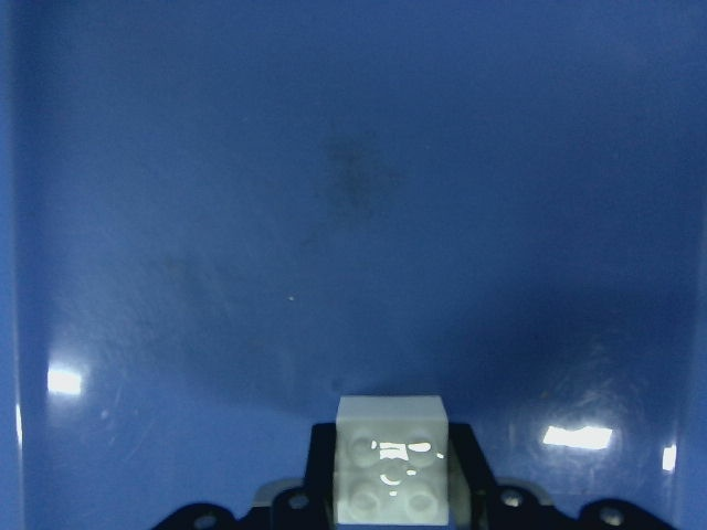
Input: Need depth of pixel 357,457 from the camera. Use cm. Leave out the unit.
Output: 14.4
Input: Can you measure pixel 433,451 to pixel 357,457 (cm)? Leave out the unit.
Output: 2.1
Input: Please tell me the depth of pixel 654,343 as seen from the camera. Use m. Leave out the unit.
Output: 0.156
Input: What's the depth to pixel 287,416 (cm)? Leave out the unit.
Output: 16.7
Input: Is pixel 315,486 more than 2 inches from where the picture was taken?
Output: yes
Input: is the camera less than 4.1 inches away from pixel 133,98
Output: no
